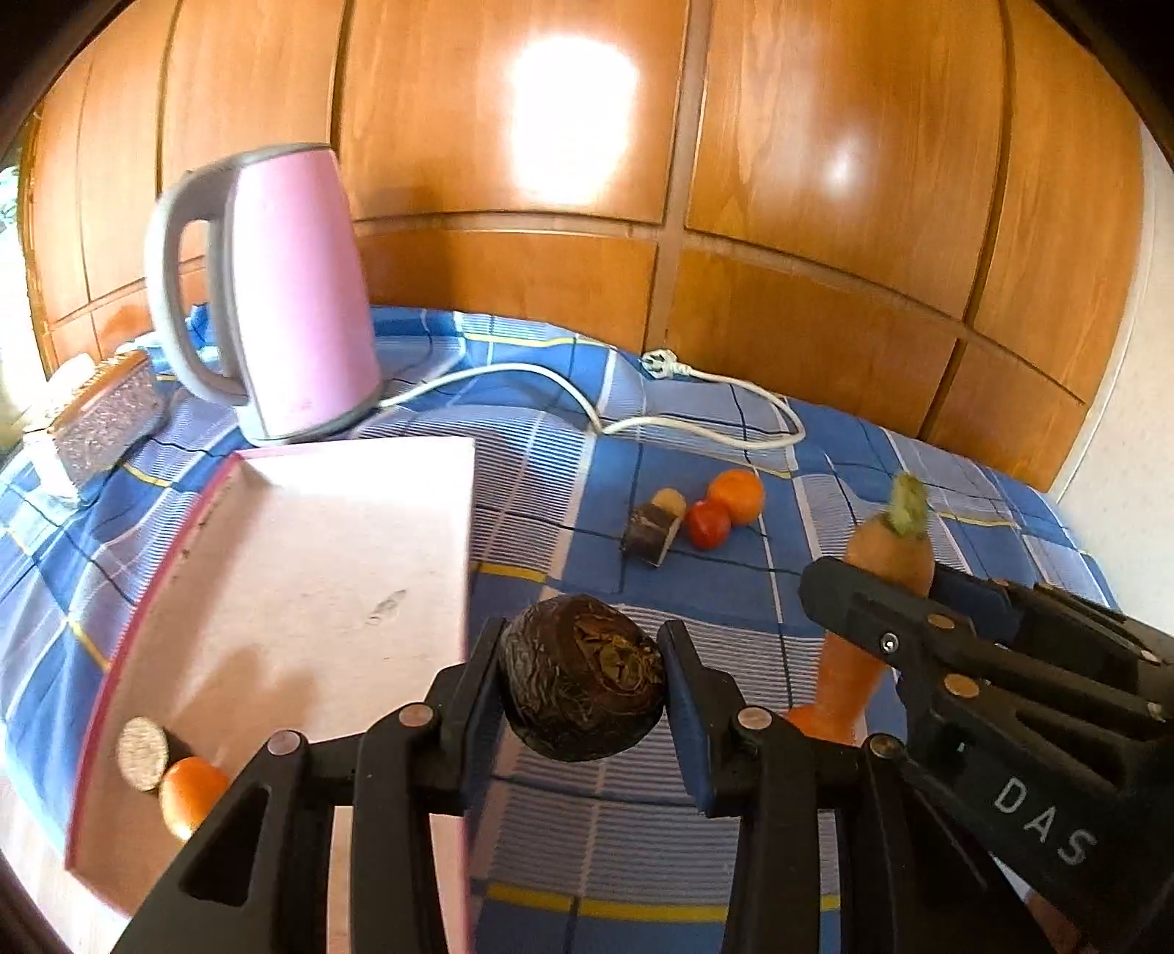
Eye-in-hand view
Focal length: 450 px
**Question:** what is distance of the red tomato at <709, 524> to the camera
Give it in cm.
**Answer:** 26.9 cm

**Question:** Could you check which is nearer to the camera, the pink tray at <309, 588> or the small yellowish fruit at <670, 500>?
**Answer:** the pink tray

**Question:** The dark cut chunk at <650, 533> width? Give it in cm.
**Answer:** 2.6 cm

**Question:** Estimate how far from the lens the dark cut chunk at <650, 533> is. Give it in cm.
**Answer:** 24.6 cm

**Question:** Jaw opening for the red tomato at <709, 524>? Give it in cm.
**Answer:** 3.0 cm

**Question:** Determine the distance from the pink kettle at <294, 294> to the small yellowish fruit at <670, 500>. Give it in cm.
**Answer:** 30.2 cm

